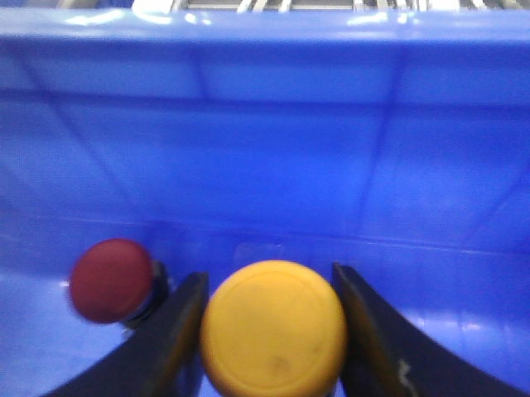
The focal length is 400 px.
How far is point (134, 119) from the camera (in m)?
0.175
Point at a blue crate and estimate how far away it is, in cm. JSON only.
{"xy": [228, 141], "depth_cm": 17.9}
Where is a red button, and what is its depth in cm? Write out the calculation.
Pixel: (111, 279)
Edges: (69, 280), (152, 280)
Span in the image = 152 - 69 = 83 px
True span ≈ 3.6 cm
Distance = focal length * true span / span in the image = 400 * 3.6 / 83 = 17.3 cm
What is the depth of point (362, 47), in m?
0.129
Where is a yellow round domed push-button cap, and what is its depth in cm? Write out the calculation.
Pixel: (273, 330)
Edges: (201, 328), (345, 328)
Span in the image = 345 - 201 = 144 px
True span ≈ 3.3 cm
Distance = focal length * true span / span in the image = 400 * 3.3 / 144 = 9.2 cm
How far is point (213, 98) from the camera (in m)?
0.156
